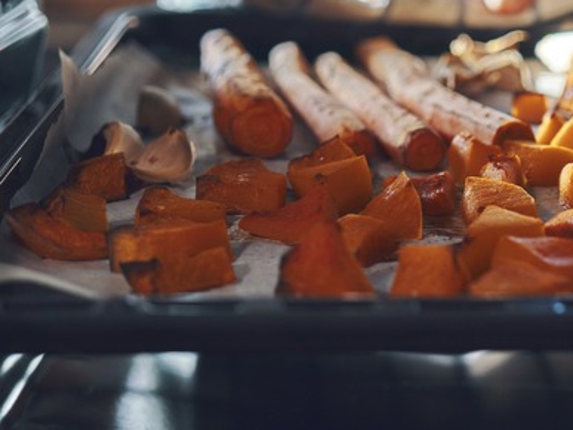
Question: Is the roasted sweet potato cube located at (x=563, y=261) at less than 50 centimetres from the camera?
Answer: no

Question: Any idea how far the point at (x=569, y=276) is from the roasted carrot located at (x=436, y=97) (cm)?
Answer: Looks like 22 centimetres.

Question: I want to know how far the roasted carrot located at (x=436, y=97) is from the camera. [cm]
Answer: Close to 82 centimetres.

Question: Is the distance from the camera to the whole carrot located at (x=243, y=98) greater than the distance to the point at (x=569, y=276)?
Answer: yes

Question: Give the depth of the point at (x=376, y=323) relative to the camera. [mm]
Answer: The depth is 562 millimetres.

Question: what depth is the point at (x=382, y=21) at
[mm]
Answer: Roughly 945 millimetres from the viewpoint.

